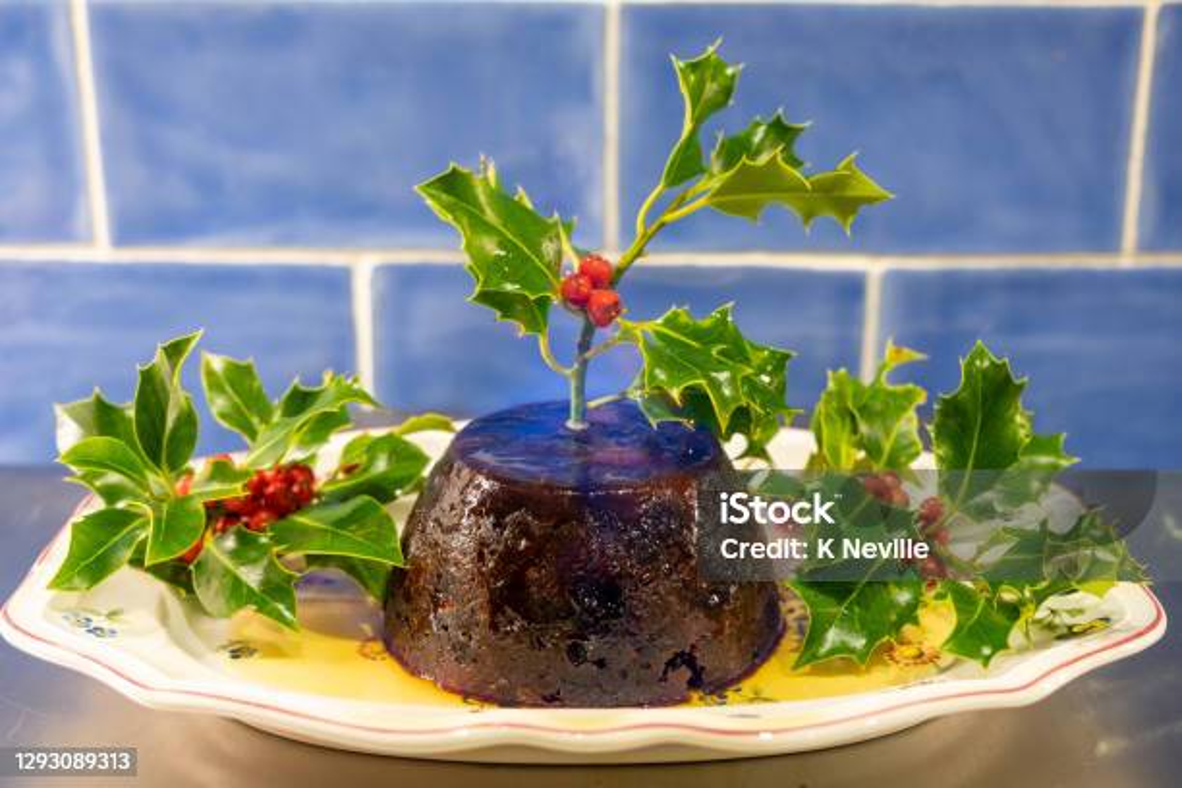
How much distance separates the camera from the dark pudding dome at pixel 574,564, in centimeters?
Roughly 61.1 cm from the viewpoint.
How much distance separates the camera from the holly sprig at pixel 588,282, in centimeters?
Roughly 61.8 cm from the viewpoint.
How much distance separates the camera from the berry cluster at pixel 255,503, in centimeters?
Roughly 67.7 cm from the viewpoint.
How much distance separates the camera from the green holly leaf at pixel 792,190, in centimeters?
Roughly 61.9 cm from the viewpoint.
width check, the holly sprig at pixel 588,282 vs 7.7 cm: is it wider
Yes
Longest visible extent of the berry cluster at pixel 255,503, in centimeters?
Somewhere around 5.1 cm.
